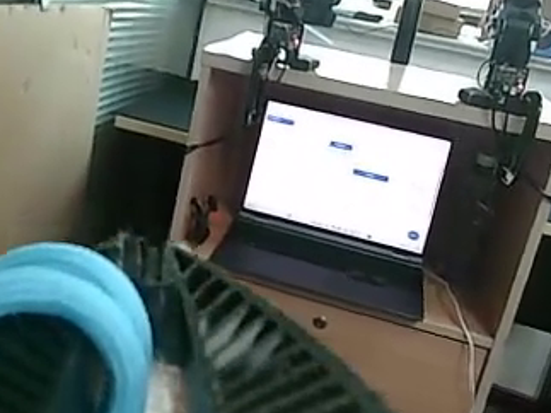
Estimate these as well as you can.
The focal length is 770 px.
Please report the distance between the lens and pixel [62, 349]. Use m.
~0.10 m
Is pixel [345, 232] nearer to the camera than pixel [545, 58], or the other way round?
pixel [345, 232]
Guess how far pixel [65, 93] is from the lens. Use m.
~1.35 m
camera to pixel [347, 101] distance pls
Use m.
~1.33 m
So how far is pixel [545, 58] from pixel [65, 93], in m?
~1.25 m
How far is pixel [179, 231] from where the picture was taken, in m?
~1.21 m
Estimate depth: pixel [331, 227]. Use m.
~1.38 m
